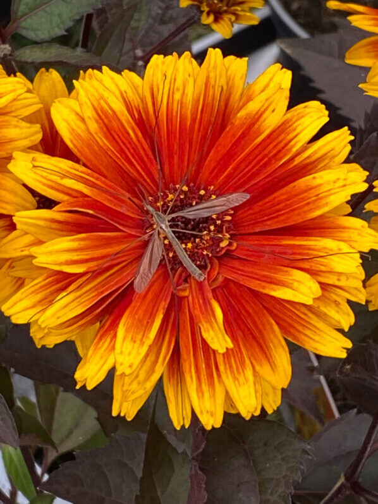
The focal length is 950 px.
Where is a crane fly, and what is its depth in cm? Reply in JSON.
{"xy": [165, 229], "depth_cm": 18.5}
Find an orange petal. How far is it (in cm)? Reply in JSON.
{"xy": [301, 200], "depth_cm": 17.5}
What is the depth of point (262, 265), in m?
0.17
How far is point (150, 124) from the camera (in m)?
0.18
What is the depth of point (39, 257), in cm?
16.5
